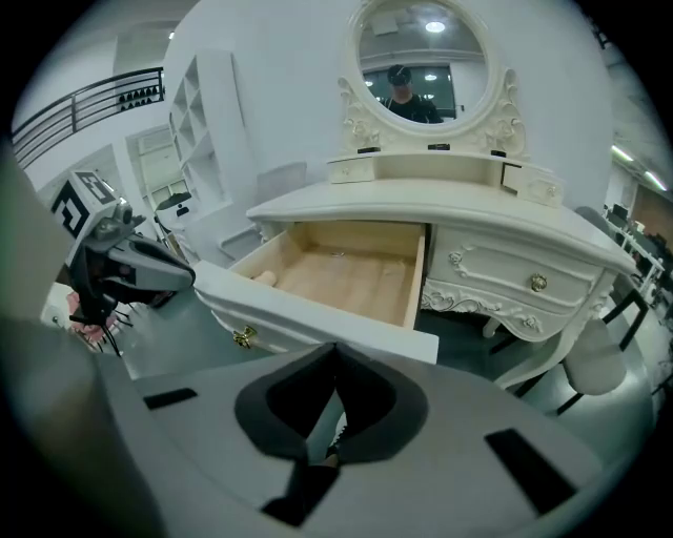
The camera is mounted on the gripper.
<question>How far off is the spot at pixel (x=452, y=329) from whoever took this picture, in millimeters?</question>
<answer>Around 725 mm.</answer>
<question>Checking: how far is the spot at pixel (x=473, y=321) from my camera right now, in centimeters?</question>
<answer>Close to 72.1 cm.</answer>
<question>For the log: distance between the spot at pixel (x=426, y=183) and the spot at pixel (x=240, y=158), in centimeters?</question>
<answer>Close to 107.9 cm.</answer>
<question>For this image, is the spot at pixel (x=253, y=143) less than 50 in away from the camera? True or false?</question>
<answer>true</answer>
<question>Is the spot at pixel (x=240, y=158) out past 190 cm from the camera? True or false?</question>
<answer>false</answer>
